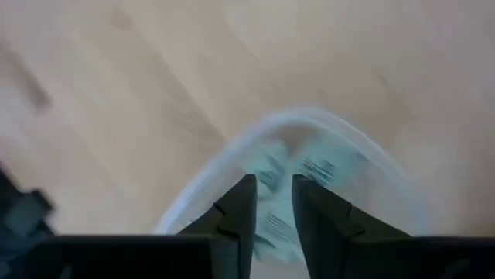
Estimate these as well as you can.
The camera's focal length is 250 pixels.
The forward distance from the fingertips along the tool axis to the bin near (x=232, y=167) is 55 millimeters.
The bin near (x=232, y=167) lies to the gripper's left.
